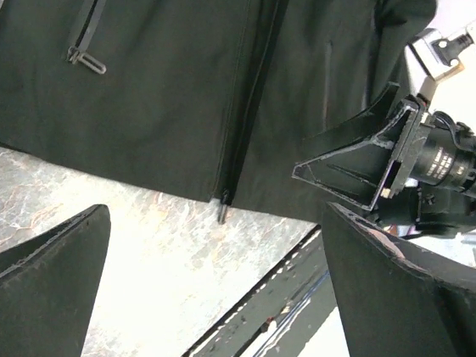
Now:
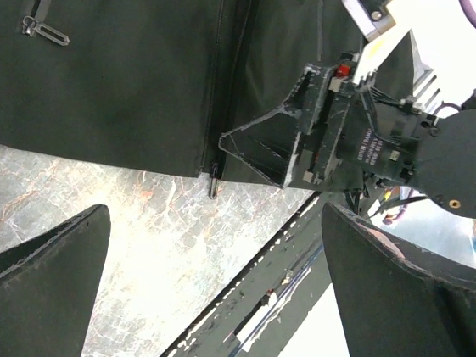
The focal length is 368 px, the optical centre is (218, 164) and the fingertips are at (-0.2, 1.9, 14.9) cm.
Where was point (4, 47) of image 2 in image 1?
[50, 71]
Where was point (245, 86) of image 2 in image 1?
[257, 120]
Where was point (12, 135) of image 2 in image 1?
[48, 149]
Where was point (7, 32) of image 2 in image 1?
[54, 58]
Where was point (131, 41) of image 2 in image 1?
[158, 74]
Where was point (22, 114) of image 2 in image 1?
[59, 132]
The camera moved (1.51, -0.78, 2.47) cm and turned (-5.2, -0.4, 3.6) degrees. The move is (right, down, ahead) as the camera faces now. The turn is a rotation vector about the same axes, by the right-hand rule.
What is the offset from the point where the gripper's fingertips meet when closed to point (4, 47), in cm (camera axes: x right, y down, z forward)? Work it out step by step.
Match in image 1: (50, 71)
Lens distortion: small
Corrected for the turn = (50, 71) rotated by (5.2, 0.4, -3.6) degrees = (42, 46)
Disparity in x = 42 - 4 = 38 px
Pixels from centre = 42 - 218 = -176 px
Depth = (focal length * move right - pixels from centre * move ahead) / disparity = (368 * 1.51 - (-176) * 2.47) / 38 = (555.68 - (-434.72)) / 38 = 990.4 / 38 = 26.1 cm
Right of the camera ~ -15.4 cm
Down from the camera ~ -8.4 cm
Offset = (right, down, depth) - fingertips = (-15.4, -8.4, 26.1) - (-0.2, 1.9, 14.9) = (-15.2, -10.3, 11.2) cm
If I closed now, would that point be between the fingertips? no
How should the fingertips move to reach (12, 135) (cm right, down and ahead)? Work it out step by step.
Match in image 1: (48, 149)
Lens distortion: small
Corrected for the turn = (48, 149) rotated by (5.2, 0.4, -3.6) degrees = (48, 126)
Disparity in x = 48 - 12 = 36 px
Pixels from centre = 48 - 218 = -170 px
Depth = (focal length * move right - pixels from centre * move ahead) / disparity = (368 * 1.51 - (-170) * 2.47) / 36 = (555.68 - (-419.9)) / 36 = 975.58 / 36 = 27.1 cm
Right of the camera ~ -15.4 cm
Down from the camera ~ -2.1 cm
Offset = (right, down, depth) - fingertips = (-15.4, -2.1, 27.1) - (-0.2, 1.9, 14.9) = (-15.2, -4.0, 12.2) cm
If I closed now, would that point be between the fingertips? no
